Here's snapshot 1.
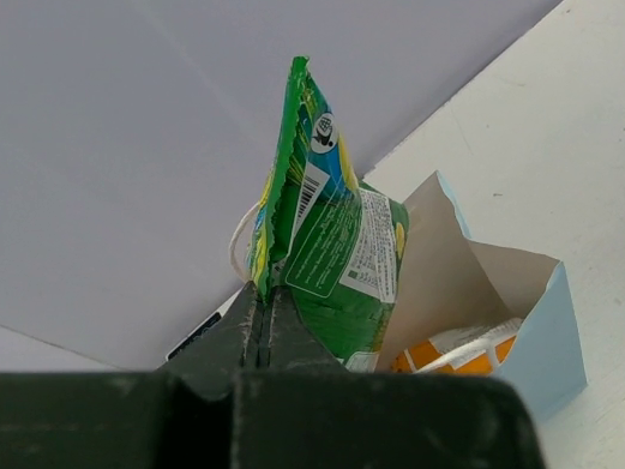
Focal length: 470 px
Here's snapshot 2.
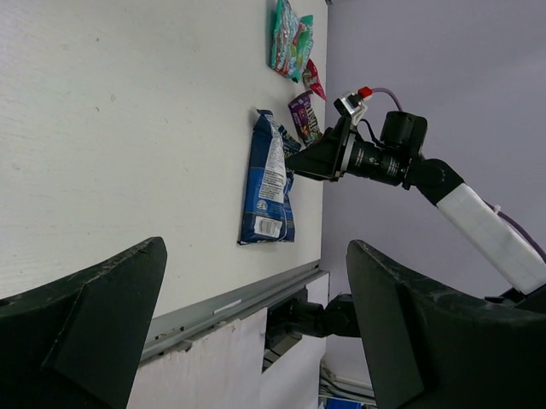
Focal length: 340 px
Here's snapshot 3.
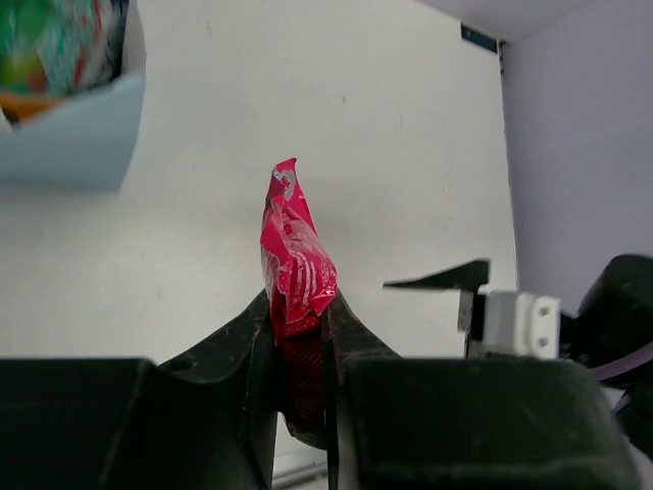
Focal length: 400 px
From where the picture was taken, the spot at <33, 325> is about 37.7cm away.
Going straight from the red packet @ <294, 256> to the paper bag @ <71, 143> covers 21.7cm.
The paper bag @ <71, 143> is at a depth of 25.3cm.
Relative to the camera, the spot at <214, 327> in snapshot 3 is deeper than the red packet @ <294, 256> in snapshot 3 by 35.0cm.
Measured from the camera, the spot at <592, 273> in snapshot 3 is 70.1cm away.
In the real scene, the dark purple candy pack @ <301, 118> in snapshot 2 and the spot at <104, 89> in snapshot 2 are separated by 44.3cm, point to point.
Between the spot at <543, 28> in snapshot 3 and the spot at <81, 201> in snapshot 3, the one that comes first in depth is the spot at <81, 201> in snapshot 3.
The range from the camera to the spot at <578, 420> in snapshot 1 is 43.7cm.
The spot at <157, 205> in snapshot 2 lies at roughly 33.4cm from the camera.
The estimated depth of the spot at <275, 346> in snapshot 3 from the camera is 8.8cm.
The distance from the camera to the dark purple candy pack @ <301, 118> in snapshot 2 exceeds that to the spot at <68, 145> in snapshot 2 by 41.1cm.
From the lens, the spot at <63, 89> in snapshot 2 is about 24.3cm away.
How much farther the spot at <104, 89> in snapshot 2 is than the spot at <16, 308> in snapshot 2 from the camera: 20.3cm.
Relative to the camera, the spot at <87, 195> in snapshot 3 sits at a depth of 40.8cm.
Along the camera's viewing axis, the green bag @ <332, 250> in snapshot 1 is 14.7cm out.
